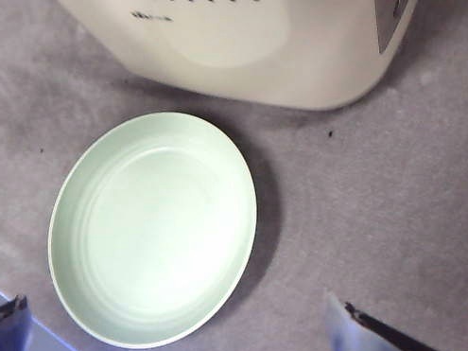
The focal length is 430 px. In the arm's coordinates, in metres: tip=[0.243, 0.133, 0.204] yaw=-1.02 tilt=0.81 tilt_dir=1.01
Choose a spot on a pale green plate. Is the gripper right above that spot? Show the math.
Pale green plate: at (153, 221)
Going straight down, the gripper lands at: (294, 346)
Error right in the picture: about -0.112 m
Error up in the picture: about 0.105 m
Picture right, in the arm's axes = (cos(yaw), sin(yaw)) = (cos(-1.02), sin(-1.02)) = (0.523, -0.852)
Picture up, in the arm's axes = (-sin(yaw), cos(yaw)) = (0.852, 0.523)
Move = error right * picture right + error up * picture up = -0.112 * (0.523, -0.852) + 0.105 * (0.852, 0.523) = (0.031, 0.150) m
Goal = tip + move = (0.243, 0.133) + (0.031, 0.150) = (0.274, 0.283) m
Length of the move = sqrt(0.031^2 + 0.150^2) = 0.153 m
Lined up (within 0.02 m)? 0.153 >= 0.02, so no
